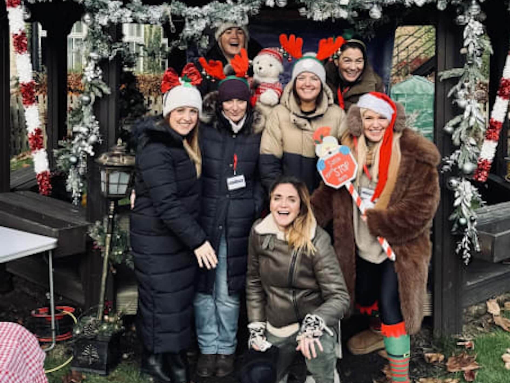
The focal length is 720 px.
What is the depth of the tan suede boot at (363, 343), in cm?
543.0
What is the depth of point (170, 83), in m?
5.227
